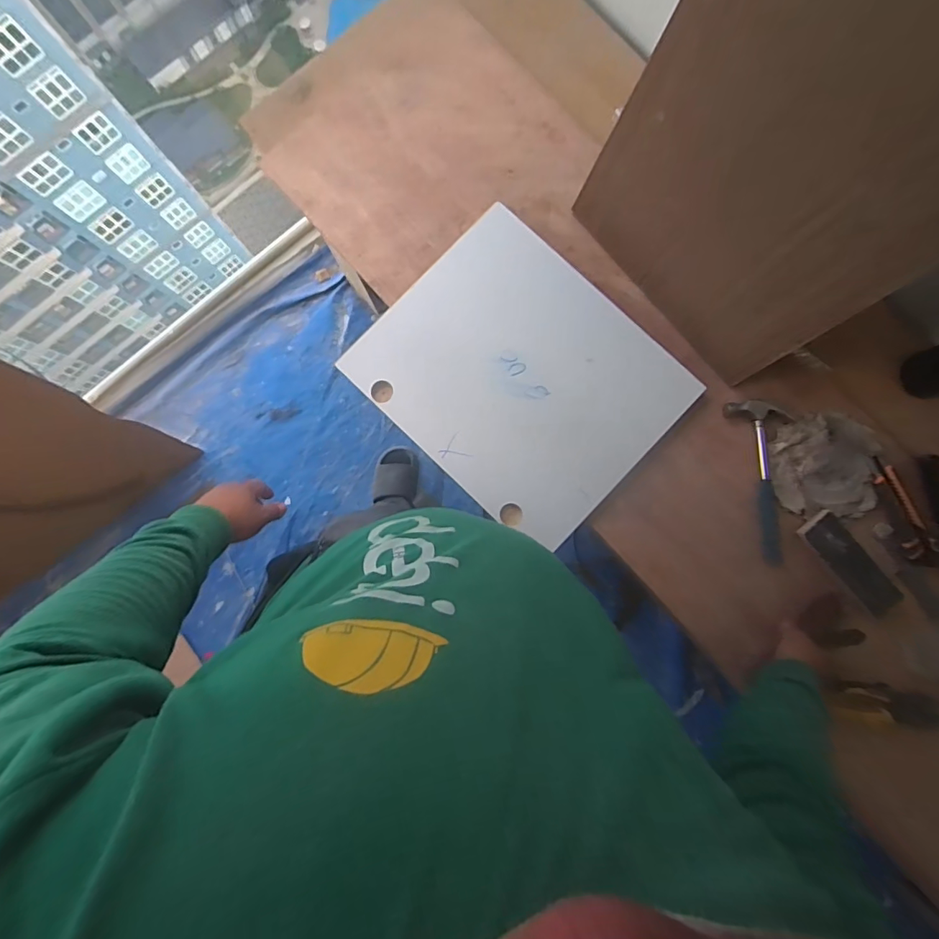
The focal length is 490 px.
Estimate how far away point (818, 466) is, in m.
0.734
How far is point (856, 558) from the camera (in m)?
0.724
